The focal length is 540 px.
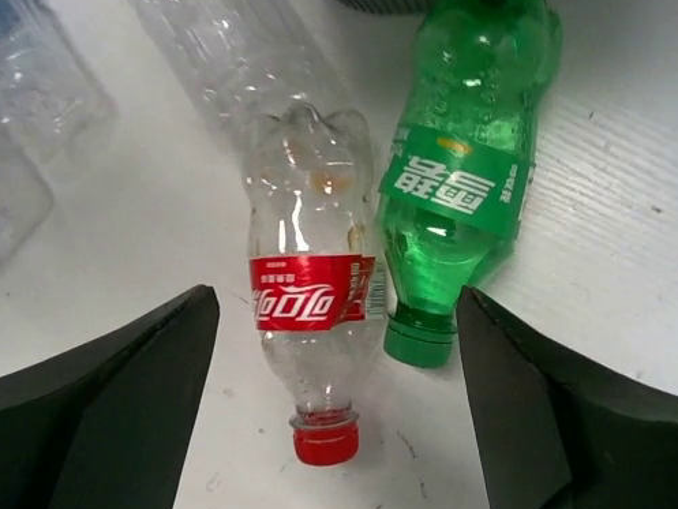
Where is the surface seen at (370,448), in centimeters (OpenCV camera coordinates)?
(1.6, 9.8, 27.3)

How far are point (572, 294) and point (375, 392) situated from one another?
0.11 metres

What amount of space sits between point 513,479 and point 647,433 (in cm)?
5.2

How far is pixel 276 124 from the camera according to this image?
0.772 feet

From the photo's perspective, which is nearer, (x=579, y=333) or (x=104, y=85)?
(x=579, y=333)

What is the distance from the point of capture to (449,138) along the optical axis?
0.669ft

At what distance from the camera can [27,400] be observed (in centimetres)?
7.5

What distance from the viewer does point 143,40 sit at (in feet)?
1.04

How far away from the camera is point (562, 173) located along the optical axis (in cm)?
24.2

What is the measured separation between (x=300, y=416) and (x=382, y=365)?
0.05 m

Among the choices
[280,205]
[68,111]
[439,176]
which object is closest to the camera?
[439,176]

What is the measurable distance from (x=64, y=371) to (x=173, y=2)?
11.04 inches

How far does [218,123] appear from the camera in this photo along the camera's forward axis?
11.87 inches

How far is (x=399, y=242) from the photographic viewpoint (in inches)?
8.74

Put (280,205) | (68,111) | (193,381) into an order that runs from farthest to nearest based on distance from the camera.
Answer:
(68,111), (280,205), (193,381)

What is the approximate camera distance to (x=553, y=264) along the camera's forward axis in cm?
24.4

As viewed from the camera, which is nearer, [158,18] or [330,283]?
[330,283]

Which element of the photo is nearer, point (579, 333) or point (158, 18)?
point (579, 333)

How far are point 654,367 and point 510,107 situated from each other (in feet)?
0.43

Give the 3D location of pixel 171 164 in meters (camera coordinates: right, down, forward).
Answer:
(-0.097, -0.052, 0.312)

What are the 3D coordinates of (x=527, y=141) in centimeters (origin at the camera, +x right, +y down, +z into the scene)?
(7.6, -4.6, 21.1)

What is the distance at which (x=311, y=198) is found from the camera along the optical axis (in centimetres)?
22.7

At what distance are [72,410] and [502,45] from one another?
19.4 cm
